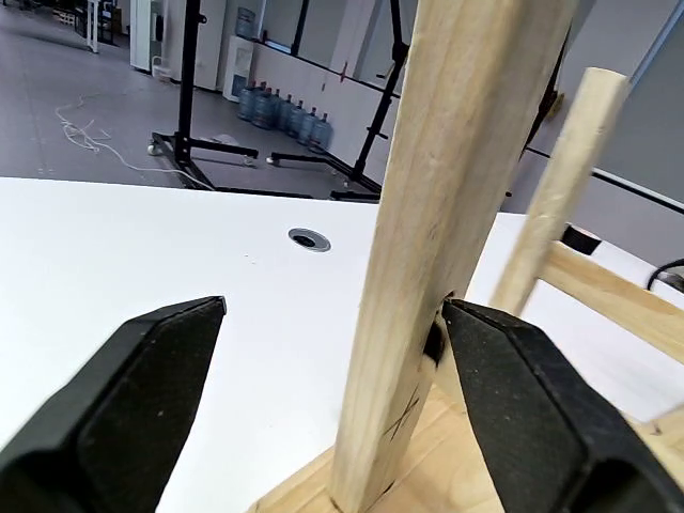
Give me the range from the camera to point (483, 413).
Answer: 0.074 metres
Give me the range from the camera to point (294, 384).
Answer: 0.235 metres
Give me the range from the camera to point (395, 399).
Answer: 0.109 metres
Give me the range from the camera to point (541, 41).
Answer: 0.076 metres
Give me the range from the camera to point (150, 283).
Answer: 0.268 metres
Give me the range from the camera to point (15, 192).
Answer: 0.303 metres
